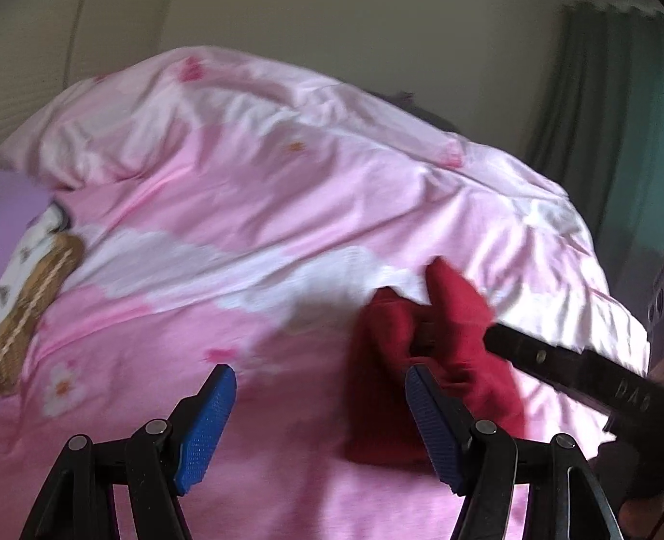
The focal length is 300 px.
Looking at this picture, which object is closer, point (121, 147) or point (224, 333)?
point (224, 333)

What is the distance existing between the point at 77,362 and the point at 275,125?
0.496 metres

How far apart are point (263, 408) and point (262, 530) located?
105mm

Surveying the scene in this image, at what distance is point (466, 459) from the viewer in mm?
62

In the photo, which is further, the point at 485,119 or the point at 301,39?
the point at 485,119

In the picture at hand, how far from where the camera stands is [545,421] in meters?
0.291

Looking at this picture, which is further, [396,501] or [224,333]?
[224,333]

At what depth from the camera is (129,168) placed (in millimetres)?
433

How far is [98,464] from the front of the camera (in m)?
0.050

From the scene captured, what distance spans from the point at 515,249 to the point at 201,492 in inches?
24.13

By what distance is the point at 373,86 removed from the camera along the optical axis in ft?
6.160

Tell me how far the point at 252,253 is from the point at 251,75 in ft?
1.210

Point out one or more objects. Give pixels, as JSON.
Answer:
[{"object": "green curtain", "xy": [638, 133]}]

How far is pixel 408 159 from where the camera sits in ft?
1.843

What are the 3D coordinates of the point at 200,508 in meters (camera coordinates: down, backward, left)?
(0.164, -0.140, 0.090)

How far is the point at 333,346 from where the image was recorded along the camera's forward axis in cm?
31.3

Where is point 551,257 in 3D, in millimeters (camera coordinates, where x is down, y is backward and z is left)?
(-38, -529, -490)

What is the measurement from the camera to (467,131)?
6.810 feet
